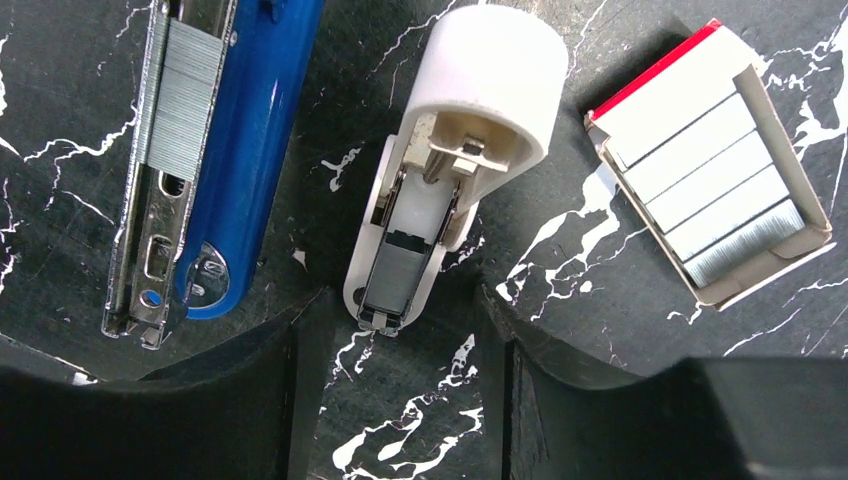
[INFO] the box at column 711, row 69 offset from gripper (L/R): Right 79 mm
[INFO] end effector lateral offset to the stapler at column 228, row 49: Left 34 mm
[INFO] fingers to the box at column 711, row 69 forward along the gripper's axis: 17 mm
[INFO] TCP to the stapler at column 228, row 49 along tool axis: 9 mm
